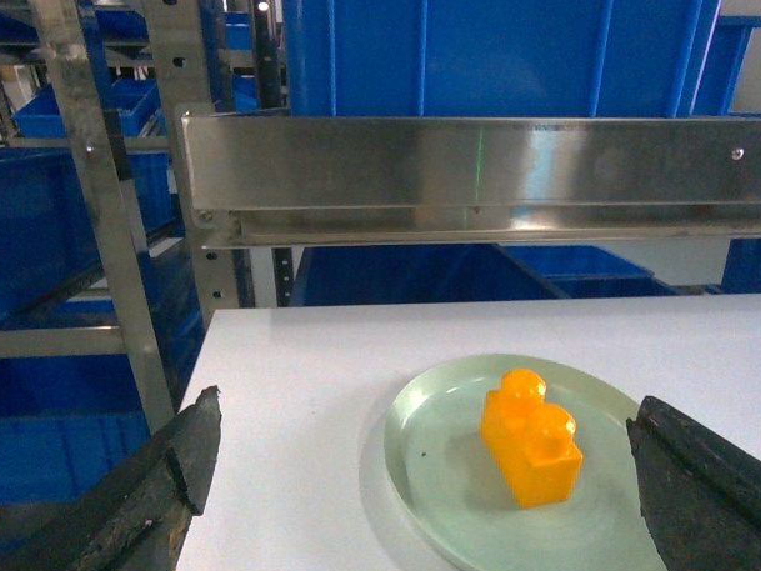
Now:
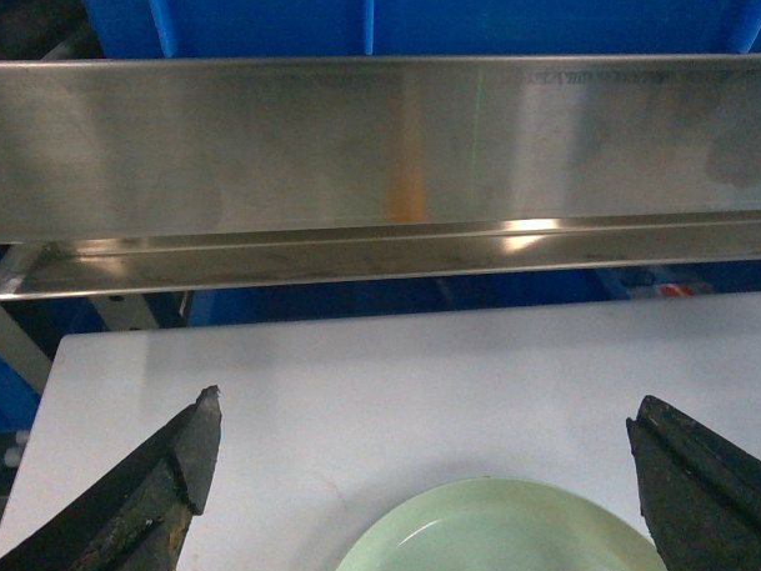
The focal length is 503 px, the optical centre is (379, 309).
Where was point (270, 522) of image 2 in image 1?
[358, 385]
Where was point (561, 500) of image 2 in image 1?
[541, 367]
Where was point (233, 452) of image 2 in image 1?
[330, 357]
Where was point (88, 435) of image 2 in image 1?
[237, 350]
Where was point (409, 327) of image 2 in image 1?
[439, 306]
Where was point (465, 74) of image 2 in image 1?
[464, 125]
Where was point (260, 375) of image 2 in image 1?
[344, 325]
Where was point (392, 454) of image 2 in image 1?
[433, 358]
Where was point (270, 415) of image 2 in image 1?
[352, 342]
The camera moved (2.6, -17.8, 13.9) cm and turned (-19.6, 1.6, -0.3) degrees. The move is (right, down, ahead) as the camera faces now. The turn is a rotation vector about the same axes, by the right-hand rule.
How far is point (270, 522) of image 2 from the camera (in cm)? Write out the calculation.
Same point in image 1: (358, 385)
Lens distortion: small
Corrected for the turn = (358, 385) rotated by (19.6, -1.6, 0.3) degrees = (344, 211)
Parallax in y = 211 − 522 = -311 px
Pixels from centre = 211 − 309 = -98 px
Depth = (focal length × move down − pixels from centre × move ahead) / parallax = (503 × (-17.8) − (-98) × 13.9) / (-311) = (-8953.4 − (-1362.2)) / (-311) = -7591.2 / (-311) = 24.4 cm
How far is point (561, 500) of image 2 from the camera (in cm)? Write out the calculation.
Same point in image 1: (541, 367)
Lens distortion: small
Corrected for the turn = (541, 367) rotated by (19.6, -1.6, 0.3) degrees = (529, 194)
Parallax in y = 194 − 500 = -306 px
Pixels from centre = 194 − 309 = -115 px
Depth = (focal length × move down − pixels from centre × move ahead) / parallax = (503 × (-17.8) − (-115) × 13.9) / (-306) = (-8953.4 − (-1598.5)) / (-306) = -7354.9 / (-306) = 24.0 cm
